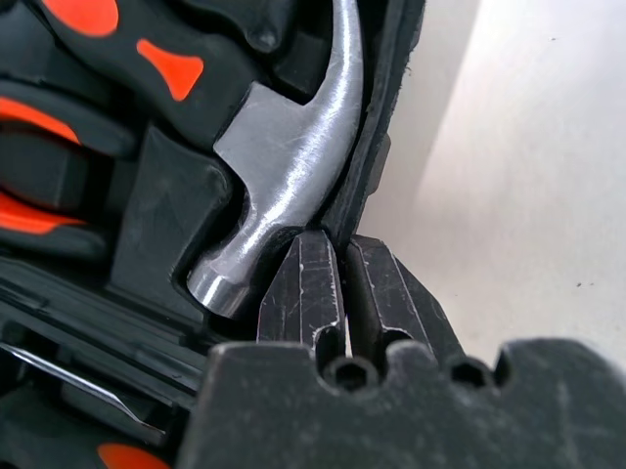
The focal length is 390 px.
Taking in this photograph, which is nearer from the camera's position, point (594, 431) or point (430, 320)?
point (594, 431)

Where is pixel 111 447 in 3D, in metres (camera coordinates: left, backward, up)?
(0.065, -0.125, -0.071)

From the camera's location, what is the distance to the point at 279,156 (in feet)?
0.347

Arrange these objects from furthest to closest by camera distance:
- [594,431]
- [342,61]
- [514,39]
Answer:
[514,39], [342,61], [594,431]

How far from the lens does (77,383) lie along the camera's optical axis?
0.397ft

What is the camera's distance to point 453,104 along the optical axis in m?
0.123

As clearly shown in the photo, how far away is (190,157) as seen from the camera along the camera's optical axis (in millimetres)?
117

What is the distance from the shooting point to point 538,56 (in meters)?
0.118

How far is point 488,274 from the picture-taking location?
120 millimetres

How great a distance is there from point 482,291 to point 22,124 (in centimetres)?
16.2

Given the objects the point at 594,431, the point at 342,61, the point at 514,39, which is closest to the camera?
the point at 594,431

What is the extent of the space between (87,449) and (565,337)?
0.513ft

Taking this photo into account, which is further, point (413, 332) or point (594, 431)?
point (413, 332)

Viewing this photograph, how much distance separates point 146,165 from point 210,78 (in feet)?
0.112

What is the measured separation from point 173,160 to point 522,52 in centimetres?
11.2

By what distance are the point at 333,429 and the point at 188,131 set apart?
9.4cm

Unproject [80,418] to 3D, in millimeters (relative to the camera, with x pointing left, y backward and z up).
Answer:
(75, -125, -61)

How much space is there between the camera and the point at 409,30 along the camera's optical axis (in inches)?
3.48

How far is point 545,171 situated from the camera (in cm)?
11.7

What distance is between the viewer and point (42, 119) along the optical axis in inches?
4.80

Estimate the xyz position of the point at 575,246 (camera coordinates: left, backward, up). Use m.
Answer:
(-0.079, -0.115, -0.004)

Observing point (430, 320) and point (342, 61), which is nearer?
point (430, 320)

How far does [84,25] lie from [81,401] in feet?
0.386
